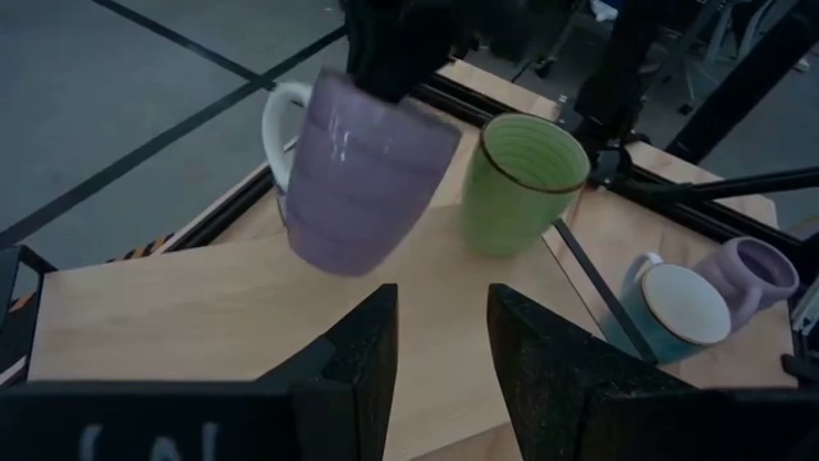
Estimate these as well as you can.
Input: Measured from the gripper fingertips, where does the green mug sit? Use millimeters and the camera axes x right, y down, z forward, and give x, y, z.
Output: (61, -36, 202)
